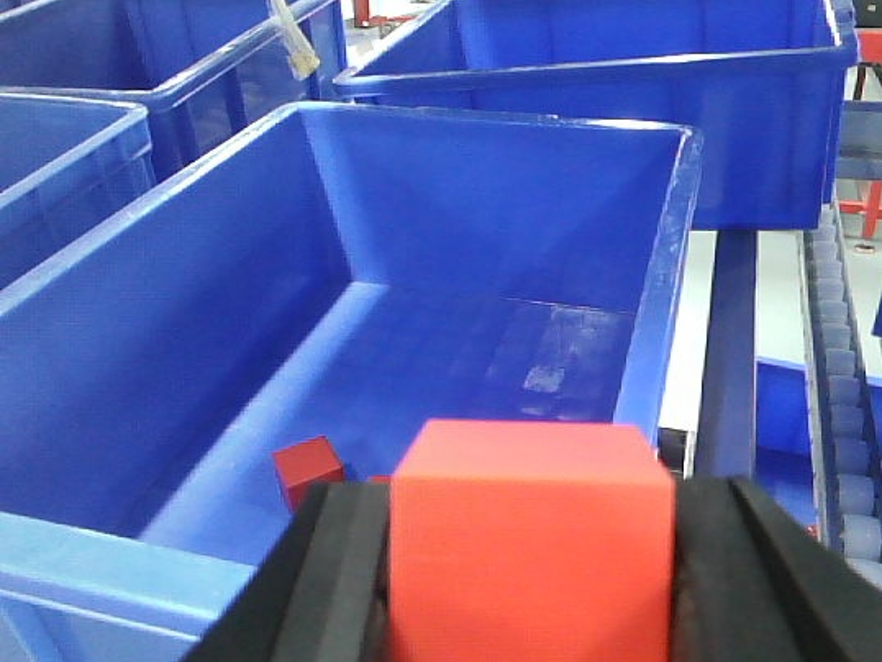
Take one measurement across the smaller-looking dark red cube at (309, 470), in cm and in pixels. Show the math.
Actual span ≈ 3.8 cm
Edges: (280, 483), (338, 458)
Apparent span = √((338 - 280)² + (483 - 458)²) = 63 px
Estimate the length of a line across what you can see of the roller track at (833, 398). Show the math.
Actual span ≈ 4.2 cm
Edges: (809, 403), (867, 393)
Apparent span = √((867 - 809)² + (403 - 393)²) = 59 px
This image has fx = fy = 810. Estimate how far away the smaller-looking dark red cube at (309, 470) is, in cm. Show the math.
Distance = focal length × actual span / apparent span = 810 × 3.8 / 63 = 48.9 cm
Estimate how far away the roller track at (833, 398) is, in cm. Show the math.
Distance = focal length × actual span / apparent span = 810 × 4.2 / 59 = 57.7 cm
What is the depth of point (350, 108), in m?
0.669
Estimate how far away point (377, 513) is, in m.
0.101
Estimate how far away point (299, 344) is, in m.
0.673
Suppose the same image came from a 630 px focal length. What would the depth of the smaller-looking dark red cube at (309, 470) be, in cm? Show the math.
Distance = focal length × actual span / apparent span = 630 × 3.8 / 63 = 38.0 cm
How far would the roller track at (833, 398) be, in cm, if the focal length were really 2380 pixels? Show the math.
Distance = focal length × actual span / apparent span = 2380 × 4.2 / 59 = 169.4 cm
